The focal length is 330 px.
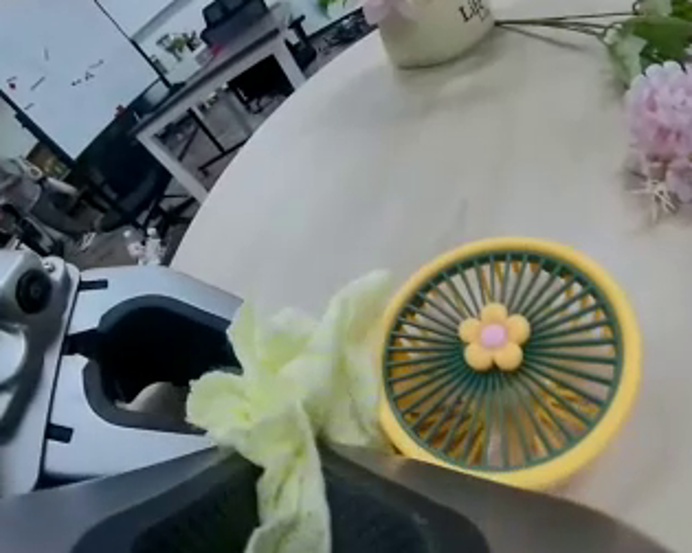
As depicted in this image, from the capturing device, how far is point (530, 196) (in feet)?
0.554

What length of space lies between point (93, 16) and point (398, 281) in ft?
8.662

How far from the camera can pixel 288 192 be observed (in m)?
0.285

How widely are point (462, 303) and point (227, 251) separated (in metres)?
0.209

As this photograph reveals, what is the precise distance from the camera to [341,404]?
0.109m

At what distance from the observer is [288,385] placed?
102mm

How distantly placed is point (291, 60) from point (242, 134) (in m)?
1.699

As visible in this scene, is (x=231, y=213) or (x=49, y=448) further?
(x=231, y=213)

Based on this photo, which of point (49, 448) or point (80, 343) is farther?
point (80, 343)

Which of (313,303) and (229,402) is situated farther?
(313,303)

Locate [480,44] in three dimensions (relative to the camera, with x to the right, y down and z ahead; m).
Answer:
(0.145, -0.235, 0.300)

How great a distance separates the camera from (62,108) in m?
1.128

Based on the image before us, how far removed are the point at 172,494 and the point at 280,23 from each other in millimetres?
1549

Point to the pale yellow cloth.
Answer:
(286, 391)

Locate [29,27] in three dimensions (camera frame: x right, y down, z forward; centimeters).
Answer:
(-150.6, -128.8, 96.7)

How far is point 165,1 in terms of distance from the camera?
3.017m

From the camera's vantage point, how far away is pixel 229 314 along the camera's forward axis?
14.9 centimetres

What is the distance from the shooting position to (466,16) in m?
0.275
